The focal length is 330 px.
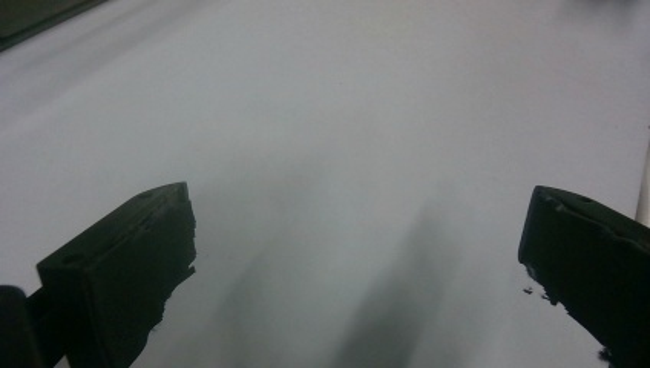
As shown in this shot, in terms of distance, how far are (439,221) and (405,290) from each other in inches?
1.33

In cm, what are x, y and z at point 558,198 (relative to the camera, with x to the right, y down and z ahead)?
(5.3, 0.3, 7.5)

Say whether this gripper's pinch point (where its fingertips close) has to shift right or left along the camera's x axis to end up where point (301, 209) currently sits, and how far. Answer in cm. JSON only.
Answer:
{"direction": "left", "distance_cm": 1.9}

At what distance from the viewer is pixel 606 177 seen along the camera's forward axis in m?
0.165

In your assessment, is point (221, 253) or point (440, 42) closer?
point (221, 253)

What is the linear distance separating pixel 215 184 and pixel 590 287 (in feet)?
0.383

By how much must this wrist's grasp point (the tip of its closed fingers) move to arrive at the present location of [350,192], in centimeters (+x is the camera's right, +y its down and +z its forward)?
(0.0, -0.3, 2.5)

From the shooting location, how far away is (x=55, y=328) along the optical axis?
5.7 cm

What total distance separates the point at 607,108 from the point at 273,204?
0.204 meters

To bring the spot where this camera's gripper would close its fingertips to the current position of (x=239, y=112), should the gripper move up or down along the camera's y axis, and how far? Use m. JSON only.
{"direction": "up", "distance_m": 0.039}

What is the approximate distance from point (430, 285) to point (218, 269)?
0.251ft

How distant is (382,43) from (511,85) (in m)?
0.078

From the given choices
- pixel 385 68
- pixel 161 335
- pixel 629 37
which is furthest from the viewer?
pixel 629 37

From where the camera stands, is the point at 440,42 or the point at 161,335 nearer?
the point at 161,335

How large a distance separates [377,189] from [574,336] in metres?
0.090

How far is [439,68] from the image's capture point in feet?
0.613

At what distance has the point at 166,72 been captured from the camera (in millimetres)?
155

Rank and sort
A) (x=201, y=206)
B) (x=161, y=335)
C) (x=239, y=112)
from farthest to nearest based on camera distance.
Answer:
(x=239, y=112)
(x=201, y=206)
(x=161, y=335)

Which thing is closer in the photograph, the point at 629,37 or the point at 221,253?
the point at 221,253

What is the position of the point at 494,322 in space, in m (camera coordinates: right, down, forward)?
(0.062, 0.051, 0.120)

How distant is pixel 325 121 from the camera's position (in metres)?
0.154

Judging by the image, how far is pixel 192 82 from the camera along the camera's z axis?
154 millimetres

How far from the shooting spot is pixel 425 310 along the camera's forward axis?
0.387ft

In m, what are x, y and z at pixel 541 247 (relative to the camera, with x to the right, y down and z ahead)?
(0.050, 0.015, 0.075)

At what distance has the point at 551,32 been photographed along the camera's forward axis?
22.5 centimetres

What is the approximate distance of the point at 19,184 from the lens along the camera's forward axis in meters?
0.118

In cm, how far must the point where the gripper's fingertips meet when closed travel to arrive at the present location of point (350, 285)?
3.0
